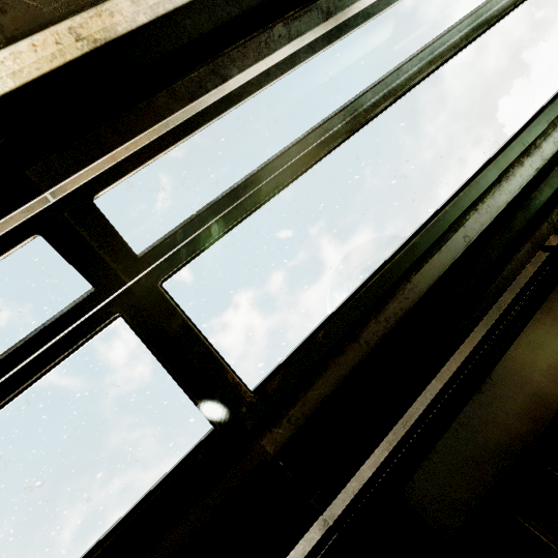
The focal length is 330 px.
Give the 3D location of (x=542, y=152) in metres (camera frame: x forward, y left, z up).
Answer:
(1.98, -1.53, 0.74)

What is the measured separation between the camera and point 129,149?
3.59ft

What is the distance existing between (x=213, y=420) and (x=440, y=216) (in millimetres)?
1452

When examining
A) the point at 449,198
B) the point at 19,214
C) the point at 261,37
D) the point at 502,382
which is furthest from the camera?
the point at 449,198

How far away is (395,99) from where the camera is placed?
1795mm

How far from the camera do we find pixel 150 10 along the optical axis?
0.96 m

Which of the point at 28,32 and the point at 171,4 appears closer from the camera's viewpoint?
the point at 28,32

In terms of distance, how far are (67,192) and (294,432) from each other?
1.22m

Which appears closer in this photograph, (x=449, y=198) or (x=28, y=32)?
(x=28, y=32)

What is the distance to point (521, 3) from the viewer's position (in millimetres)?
2179

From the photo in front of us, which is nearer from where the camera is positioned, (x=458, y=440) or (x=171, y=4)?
(x=171, y=4)

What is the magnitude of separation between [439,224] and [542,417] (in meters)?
0.92

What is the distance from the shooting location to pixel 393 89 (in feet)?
5.92

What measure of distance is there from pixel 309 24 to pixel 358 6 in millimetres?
309

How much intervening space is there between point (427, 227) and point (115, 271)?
1.47 metres

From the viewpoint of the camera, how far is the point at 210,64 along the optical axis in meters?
1.14

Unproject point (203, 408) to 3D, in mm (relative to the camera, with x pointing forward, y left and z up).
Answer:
(1308, 300, -504)

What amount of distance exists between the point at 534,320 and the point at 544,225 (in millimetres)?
579

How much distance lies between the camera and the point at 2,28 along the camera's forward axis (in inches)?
30.7

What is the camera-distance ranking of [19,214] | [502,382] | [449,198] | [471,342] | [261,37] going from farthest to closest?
[449,198], [471,342], [502,382], [261,37], [19,214]

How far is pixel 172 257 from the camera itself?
1368mm

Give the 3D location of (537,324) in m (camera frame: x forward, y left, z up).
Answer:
(1.66, -1.23, -0.21)

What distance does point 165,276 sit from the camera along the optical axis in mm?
1348
